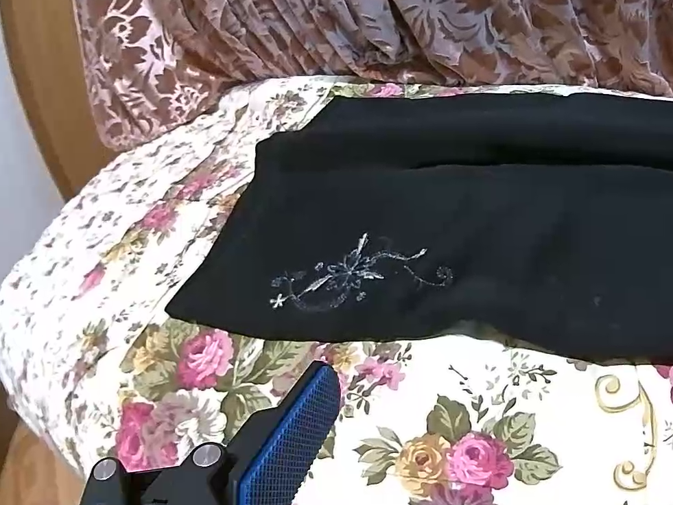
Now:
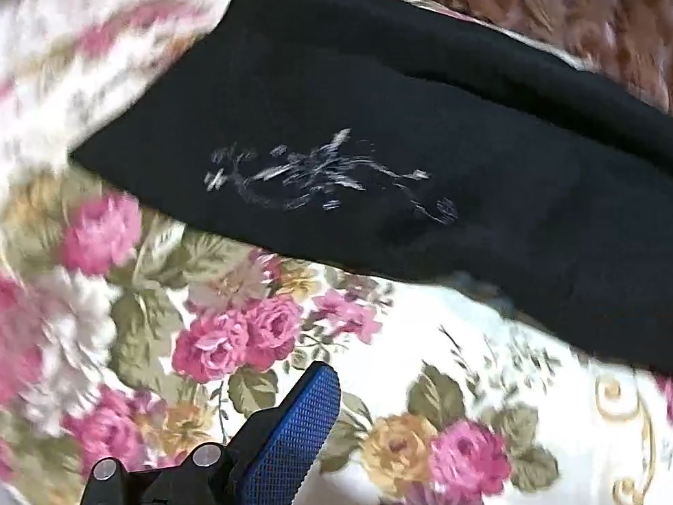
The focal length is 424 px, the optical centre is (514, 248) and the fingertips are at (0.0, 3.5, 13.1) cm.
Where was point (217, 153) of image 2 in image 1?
[276, 280]
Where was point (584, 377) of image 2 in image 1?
[583, 380]
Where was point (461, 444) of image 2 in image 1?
[469, 451]
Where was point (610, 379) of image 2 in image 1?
[609, 376]
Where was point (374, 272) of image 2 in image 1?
[398, 337]
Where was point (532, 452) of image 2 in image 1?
[531, 450]
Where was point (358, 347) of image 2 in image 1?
[388, 394]
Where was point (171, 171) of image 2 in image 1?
[244, 303]
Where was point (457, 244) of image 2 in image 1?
[458, 300]
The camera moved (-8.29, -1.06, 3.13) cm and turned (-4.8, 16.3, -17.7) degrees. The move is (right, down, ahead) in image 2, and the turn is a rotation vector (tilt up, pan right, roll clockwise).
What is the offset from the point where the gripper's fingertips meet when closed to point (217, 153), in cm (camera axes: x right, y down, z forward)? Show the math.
Same point in image 1: (276, 280)
Lens distortion: too large to triangulate
Depth ≈ 19.5 cm
Right of the camera ≈ -17.0 cm
Down from the camera ≈ -5.5 cm
Offset = (right, down, depth) - fingertips = (-17.0, -5.5, 19.5) - (0.0, 3.5, 13.1) = (-17.0, -9.0, 6.4) cm
Between the fingers? no
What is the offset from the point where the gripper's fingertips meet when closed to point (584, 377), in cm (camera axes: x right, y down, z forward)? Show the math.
Same point in image 1: (583, 380)
Lens distortion: small
Corrected for the turn = (583, 380) rotated by (4.8, -16.3, 17.7) degrees = (426, 339)
Shift in x = 426 - 584 = -158 px
Pixels from centre = 426 - 514 = -88 px
Depth = (focal length * move right - pixels from centre * move ahead) / shift = (424 * (-8.29) - (-88) * 3.13) / (-158) = (-3514.96 - (-275.44)) / (-158) = -3239.52 / (-158) = 20.5 cm
Right of the camera ≈ 3.5 cm
Down from the camera ≈ 6.5 cm
Offset = (right, down, depth) - fingertips = (3.5, 6.5, 20.5) - (0.0, 3.5, 13.1) = (3.5, 3.0, 7.4) cm
Between the fingers? no
